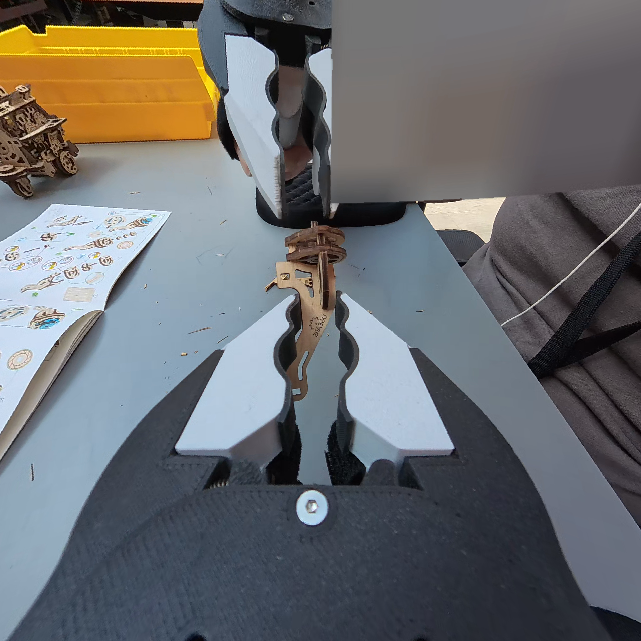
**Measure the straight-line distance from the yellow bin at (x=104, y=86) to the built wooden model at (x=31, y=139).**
0.134 metres

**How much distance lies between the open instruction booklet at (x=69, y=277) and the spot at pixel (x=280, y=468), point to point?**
0.250 metres

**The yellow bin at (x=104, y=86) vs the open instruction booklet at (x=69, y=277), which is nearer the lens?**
The open instruction booklet

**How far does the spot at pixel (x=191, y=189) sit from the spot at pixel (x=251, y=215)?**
0.103 metres

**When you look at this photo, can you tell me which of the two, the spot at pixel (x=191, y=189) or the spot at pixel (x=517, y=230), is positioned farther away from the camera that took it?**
The spot at pixel (x=191, y=189)

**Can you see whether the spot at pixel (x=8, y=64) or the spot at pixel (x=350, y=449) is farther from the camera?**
The spot at pixel (x=8, y=64)

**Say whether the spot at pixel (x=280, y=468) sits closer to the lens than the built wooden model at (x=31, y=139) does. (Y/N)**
Y

